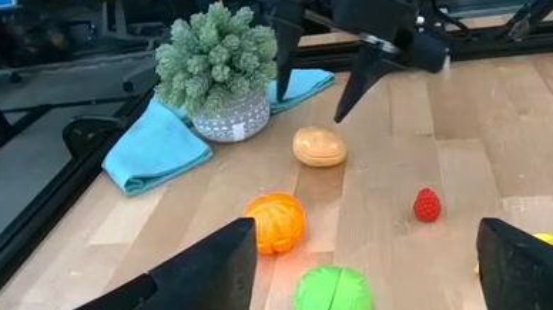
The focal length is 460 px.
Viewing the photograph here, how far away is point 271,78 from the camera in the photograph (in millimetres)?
503

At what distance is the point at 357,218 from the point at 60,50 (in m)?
3.811

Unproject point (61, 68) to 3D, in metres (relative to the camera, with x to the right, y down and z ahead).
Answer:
(-1.647, -0.667, 3.768)

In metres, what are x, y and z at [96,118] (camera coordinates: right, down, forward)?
(-0.224, -0.045, 0.608)

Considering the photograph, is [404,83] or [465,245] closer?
[465,245]

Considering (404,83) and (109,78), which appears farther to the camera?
(109,78)

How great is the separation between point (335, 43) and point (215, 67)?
1.003 ft

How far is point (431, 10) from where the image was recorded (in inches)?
26.14

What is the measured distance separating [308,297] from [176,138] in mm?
324

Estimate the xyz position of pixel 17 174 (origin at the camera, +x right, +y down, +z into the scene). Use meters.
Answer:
(-1.289, 0.098, 2.457)

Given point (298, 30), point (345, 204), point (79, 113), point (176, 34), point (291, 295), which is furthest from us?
point (79, 113)

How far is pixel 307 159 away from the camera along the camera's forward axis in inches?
18.23

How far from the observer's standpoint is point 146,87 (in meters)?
3.066

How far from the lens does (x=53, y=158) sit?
8.266 feet

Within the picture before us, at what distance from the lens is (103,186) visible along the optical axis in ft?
1.733

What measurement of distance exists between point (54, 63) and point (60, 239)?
367.8 cm

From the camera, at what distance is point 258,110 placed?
533 millimetres

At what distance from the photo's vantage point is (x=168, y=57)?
507 mm

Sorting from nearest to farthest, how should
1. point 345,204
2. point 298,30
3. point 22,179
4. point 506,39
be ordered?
point 298,30 → point 345,204 → point 506,39 → point 22,179

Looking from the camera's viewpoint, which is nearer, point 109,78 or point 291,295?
point 291,295

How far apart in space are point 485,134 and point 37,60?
12.867 ft

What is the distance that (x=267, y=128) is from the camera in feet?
1.852

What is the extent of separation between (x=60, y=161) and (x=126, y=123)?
2.062m
